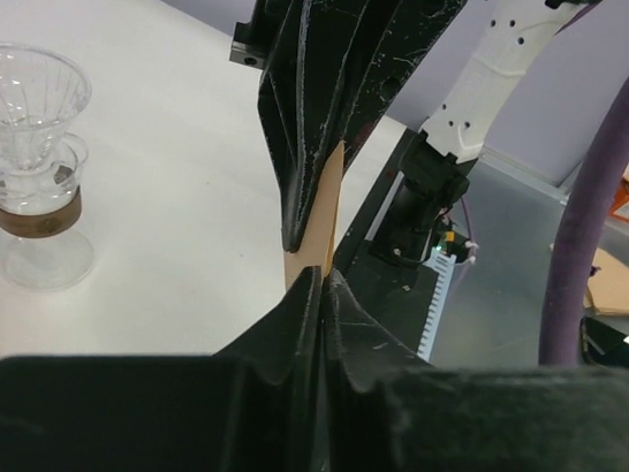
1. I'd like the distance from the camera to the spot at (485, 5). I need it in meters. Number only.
0.728
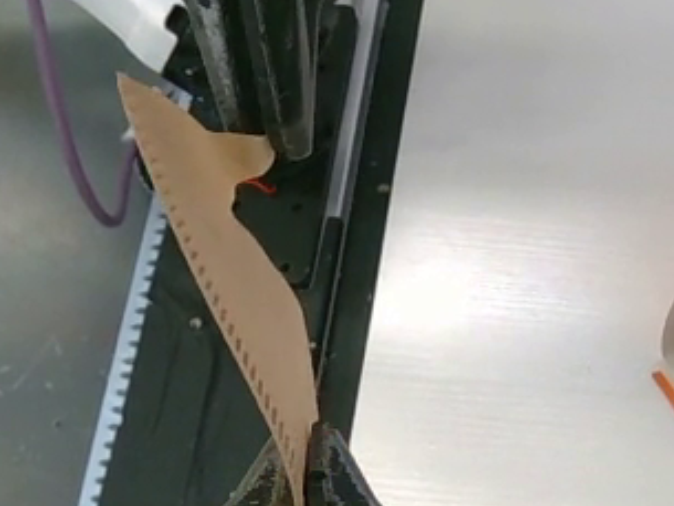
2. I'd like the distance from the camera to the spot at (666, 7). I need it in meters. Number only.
0.548
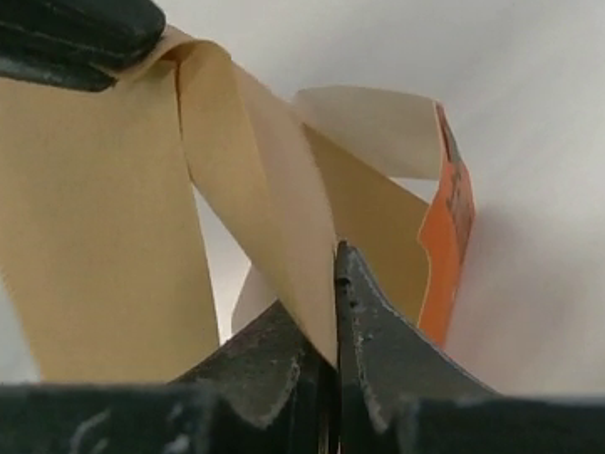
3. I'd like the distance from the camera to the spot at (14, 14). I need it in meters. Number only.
0.078
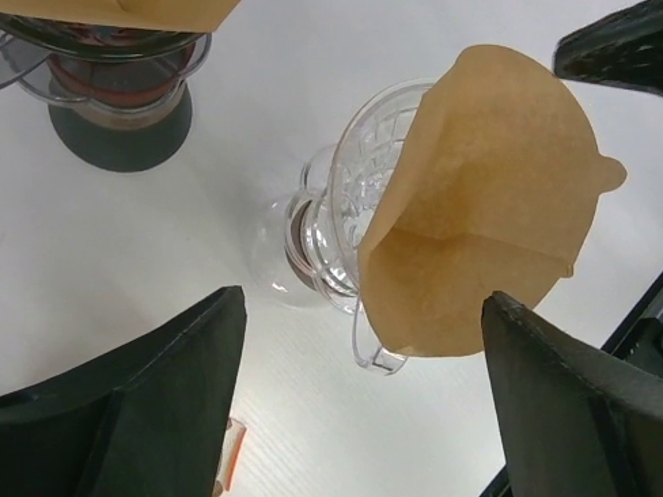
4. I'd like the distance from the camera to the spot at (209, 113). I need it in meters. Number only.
0.394
